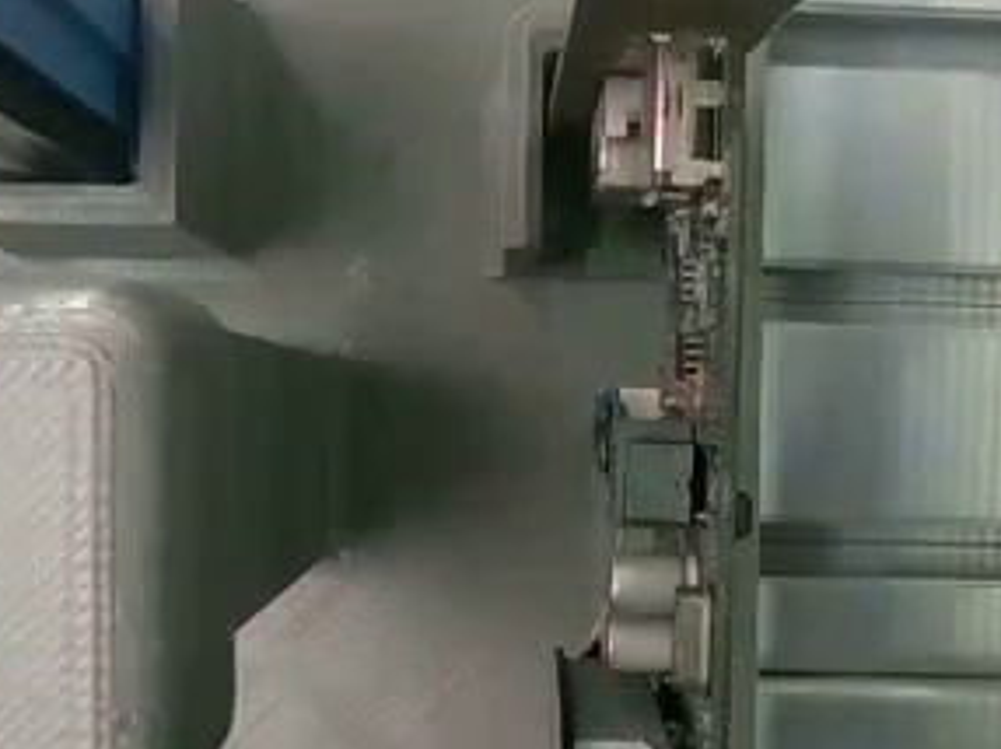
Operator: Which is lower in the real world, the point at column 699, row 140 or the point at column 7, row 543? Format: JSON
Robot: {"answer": "point at column 699, row 140"}
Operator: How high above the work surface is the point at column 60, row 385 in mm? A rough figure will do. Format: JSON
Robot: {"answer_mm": 143}
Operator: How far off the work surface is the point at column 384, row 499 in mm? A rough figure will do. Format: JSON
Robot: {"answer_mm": 0}
